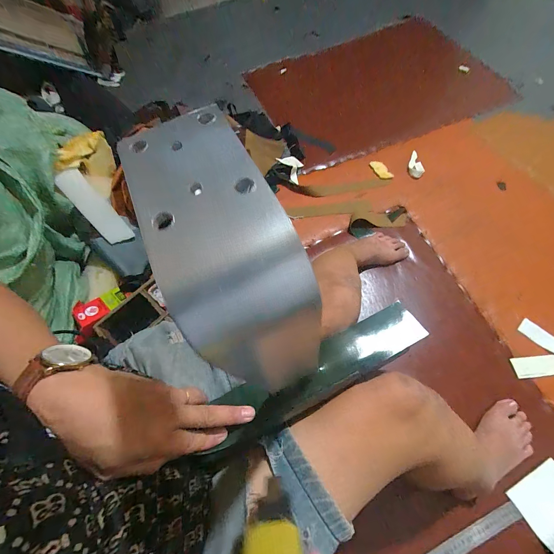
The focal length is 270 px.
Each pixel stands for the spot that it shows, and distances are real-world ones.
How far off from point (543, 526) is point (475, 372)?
29.6 cm

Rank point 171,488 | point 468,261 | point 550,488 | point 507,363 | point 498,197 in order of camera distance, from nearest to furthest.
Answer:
point 171,488
point 550,488
point 507,363
point 468,261
point 498,197

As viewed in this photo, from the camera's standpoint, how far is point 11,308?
0.311 m

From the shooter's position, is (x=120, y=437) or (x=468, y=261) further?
(x=468, y=261)

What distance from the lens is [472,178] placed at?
37.84 inches

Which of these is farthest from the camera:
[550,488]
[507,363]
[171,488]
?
[507,363]

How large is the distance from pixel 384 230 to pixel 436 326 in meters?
0.322

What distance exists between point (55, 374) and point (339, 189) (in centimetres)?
89.7

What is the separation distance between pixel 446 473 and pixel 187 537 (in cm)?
31.0

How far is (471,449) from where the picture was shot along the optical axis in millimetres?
362

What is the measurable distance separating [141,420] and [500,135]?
1366 mm

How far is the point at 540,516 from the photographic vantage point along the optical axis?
554mm

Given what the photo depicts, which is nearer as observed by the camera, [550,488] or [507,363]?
[550,488]

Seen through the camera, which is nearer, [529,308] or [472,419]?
[472,419]

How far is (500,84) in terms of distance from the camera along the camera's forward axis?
49.59 inches

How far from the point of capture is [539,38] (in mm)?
1301

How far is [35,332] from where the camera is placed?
1.045ft

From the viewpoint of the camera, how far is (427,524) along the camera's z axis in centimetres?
56.6

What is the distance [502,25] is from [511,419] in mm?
1821

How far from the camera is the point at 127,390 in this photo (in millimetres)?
260

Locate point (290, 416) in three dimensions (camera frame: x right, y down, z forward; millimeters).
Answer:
(17, 173, 339)

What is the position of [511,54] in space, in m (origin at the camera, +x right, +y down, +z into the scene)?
(1.138, -1.081, 1.323)

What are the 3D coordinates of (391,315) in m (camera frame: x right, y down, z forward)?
(0.141, 0.047, 0.334)
